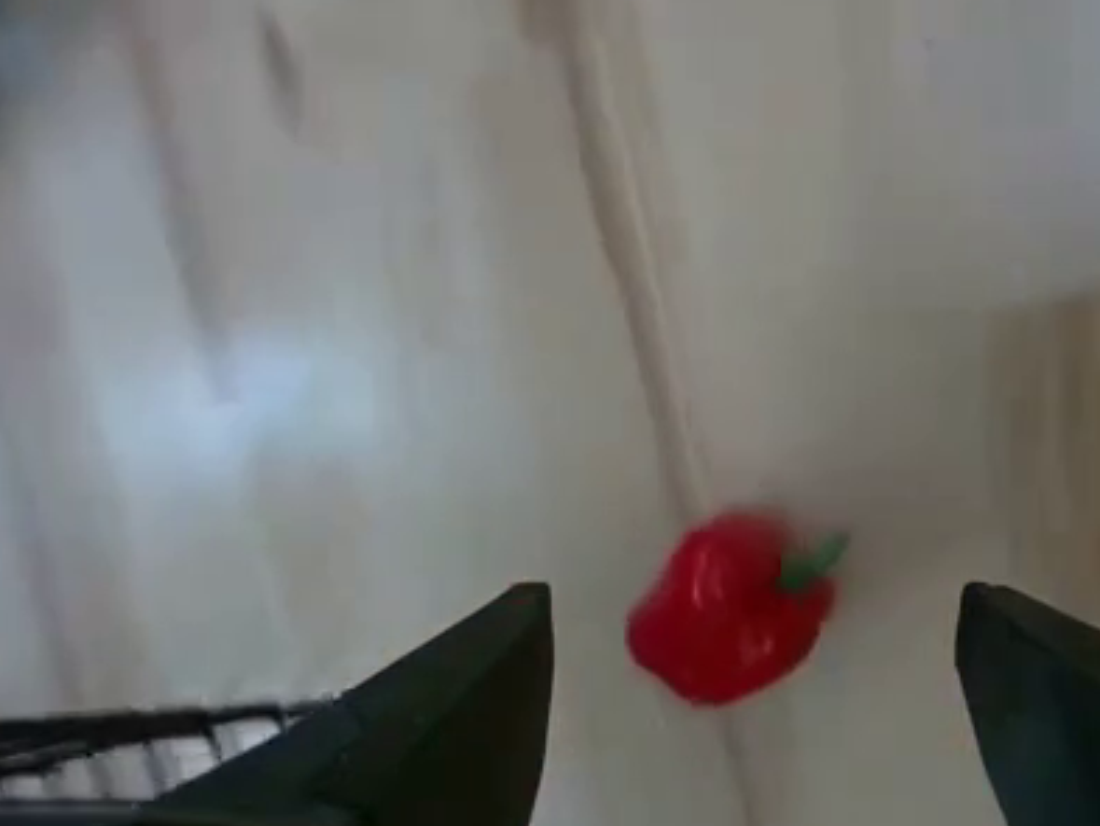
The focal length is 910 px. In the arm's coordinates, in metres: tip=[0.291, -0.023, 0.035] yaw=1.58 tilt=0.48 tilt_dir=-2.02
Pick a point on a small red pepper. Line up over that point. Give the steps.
Small red pepper: at (729, 620)
Spot straight below the gripper: (859, 539)
Gap right in the picture ≈ -0.014 m
Gap up in the picture ≈ -0.010 m
Picture right, in the arm's axes = (cos(yaw), sin(yaw)) = (cos(1.58), sin(1.58)) = (-0.009, 1.000)
Picture up, in the arm's axes = (-sin(yaw), cos(yaw)) = (-1.000, -0.009)
Move = gap right * picture right + gap up * picture up = -0.014 * (-0.009, 1.000) + (-0.010) * (-1.000, -0.009) = (0.010, -0.014) m
Target = tip + move = (0.291, -0.023) + (0.010, -0.014) = (0.301, -0.037) m
Length of the move = sqrt(0.010^2 + (-0.014)^2) = 0.017 m
Already lined up (within 0.02 m)? 0.017 < 0.02, so yes
